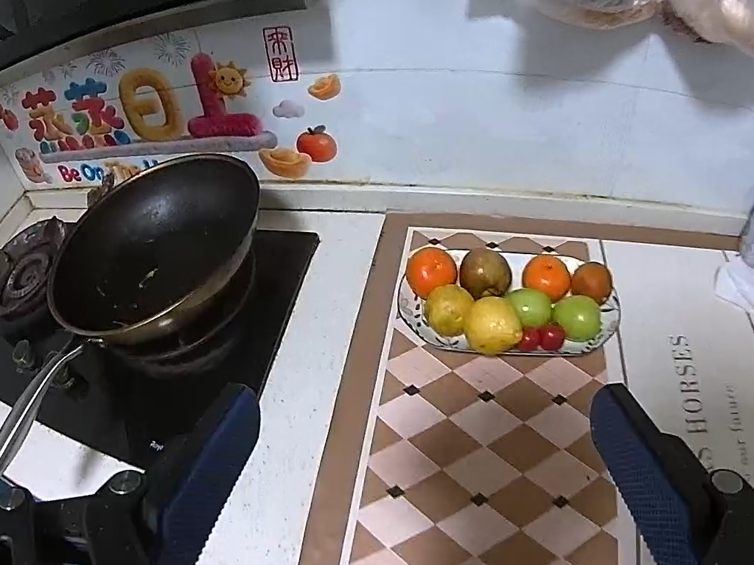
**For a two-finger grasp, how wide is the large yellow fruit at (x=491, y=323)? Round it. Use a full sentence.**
The true width of the large yellow fruit at (x=491, y=323) is 6 cm.

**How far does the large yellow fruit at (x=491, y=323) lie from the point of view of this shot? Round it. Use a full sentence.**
Relative to the camera, the large yellow fruit at (x=491, y=323) sits at a depth of 46 cm.

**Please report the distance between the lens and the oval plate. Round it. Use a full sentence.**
The oval plate has a depth from the camera of 55 cm.

